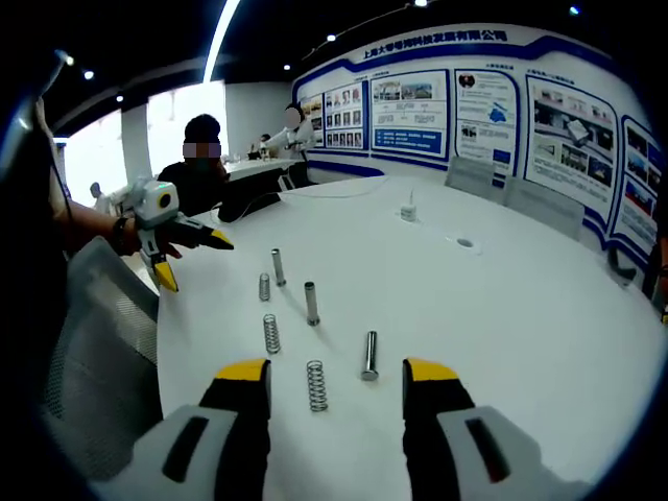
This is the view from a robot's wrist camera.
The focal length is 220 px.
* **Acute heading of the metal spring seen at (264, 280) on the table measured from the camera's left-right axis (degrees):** 76°
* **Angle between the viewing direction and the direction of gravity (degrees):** 61°
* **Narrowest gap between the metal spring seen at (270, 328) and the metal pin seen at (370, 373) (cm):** 9.4 cm
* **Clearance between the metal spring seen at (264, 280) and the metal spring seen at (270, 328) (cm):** 4.1 cm
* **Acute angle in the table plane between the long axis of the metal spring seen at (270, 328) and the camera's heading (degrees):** 14°
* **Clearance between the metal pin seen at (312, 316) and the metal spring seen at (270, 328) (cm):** 3.7 cm
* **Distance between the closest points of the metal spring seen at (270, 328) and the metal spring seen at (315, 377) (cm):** 3.8 cm
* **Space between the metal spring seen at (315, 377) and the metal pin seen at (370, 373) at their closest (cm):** 3.6 cm
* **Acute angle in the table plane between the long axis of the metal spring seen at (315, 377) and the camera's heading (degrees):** 8°
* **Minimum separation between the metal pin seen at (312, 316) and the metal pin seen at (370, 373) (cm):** 6.1 cm
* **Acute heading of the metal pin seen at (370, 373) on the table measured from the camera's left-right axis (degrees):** 83°
